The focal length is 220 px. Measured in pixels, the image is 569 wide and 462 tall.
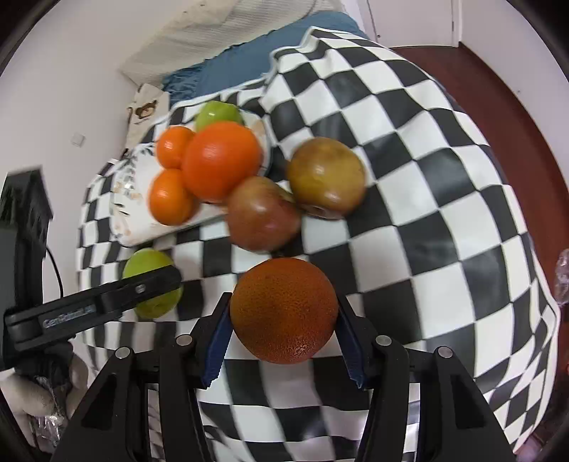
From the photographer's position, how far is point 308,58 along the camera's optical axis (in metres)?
0.193

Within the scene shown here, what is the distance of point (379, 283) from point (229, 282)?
0.442 feet

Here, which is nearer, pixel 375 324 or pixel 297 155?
pixel 375 324

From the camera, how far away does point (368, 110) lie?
16.7 cm

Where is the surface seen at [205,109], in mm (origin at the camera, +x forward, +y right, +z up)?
(209, -90, 150)

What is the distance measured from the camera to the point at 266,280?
0.096 m

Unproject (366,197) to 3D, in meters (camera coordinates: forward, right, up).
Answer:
(0.163, 0.066, 0.034)

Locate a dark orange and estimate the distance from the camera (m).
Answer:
[283, 309], 0.085 m

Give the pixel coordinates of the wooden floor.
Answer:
(515, 106)

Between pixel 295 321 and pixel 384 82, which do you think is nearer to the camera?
pixel 295 321

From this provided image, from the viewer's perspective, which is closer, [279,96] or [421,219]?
[421,219]

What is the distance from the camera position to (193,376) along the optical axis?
59 mm

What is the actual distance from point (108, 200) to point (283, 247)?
1.049ft

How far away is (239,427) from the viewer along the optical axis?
130 millimetres

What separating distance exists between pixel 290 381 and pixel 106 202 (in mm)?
379

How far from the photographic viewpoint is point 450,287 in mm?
110

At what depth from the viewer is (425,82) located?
5.57 inches

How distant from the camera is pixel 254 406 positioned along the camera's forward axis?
0.430 feet

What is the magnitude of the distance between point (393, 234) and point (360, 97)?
0.444 ft
